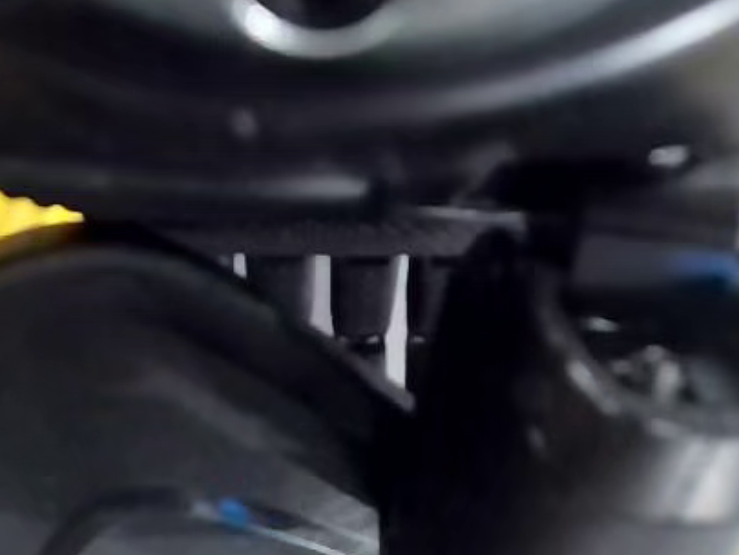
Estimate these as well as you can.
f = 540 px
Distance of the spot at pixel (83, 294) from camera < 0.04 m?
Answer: no
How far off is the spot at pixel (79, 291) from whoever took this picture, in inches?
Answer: 2.6 in
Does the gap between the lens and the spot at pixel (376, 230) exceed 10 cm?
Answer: no
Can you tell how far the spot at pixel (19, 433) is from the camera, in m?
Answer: 0.074 m
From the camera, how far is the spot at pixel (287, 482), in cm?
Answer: 8.3 cm
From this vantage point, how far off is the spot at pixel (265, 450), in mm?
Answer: 81 mm
